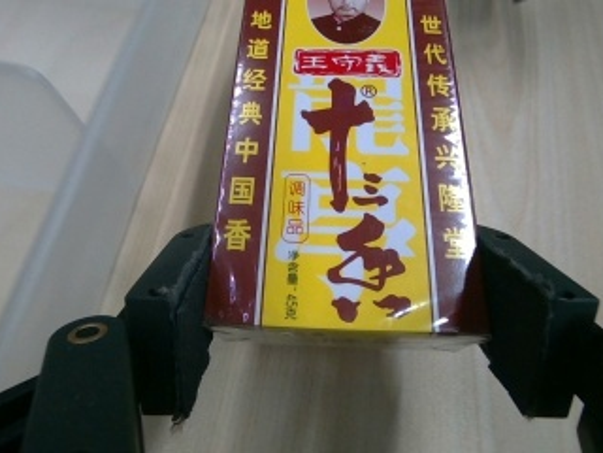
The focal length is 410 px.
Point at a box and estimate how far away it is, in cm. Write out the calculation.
Location: (345, 263)
Endpoints: (223, 173), (466, 173)
Span in pixels = 466 − 223 = 243 px
Physical span ≈ 5.5 cm
Depth = focal length × physical span / span in pixels = 410 × 5.5 / 243 = 9.3 cm
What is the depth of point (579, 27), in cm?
19.9
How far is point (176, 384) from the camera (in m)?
0.071
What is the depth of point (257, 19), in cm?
11.6
